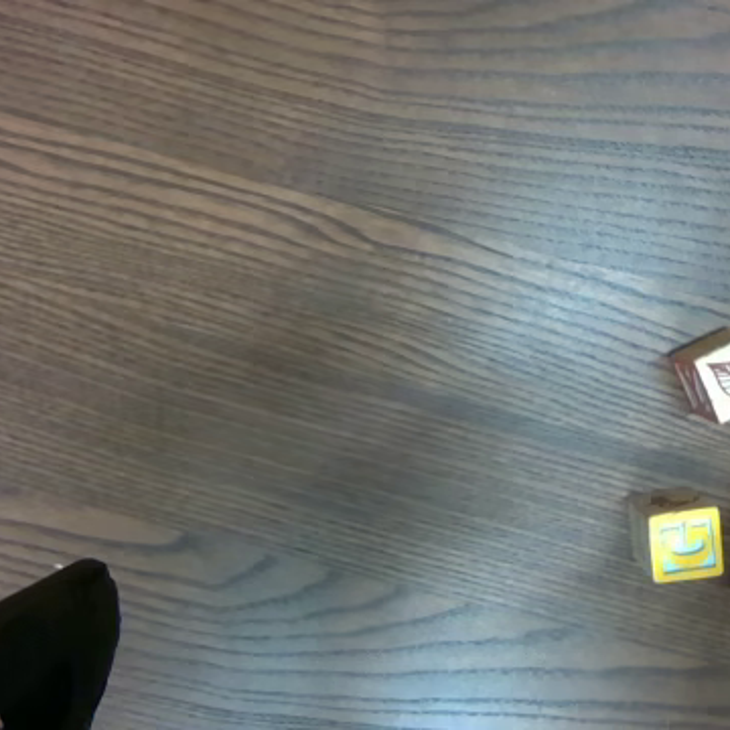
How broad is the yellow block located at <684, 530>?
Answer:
1.2 in.
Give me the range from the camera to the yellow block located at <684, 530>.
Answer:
10.6 in.
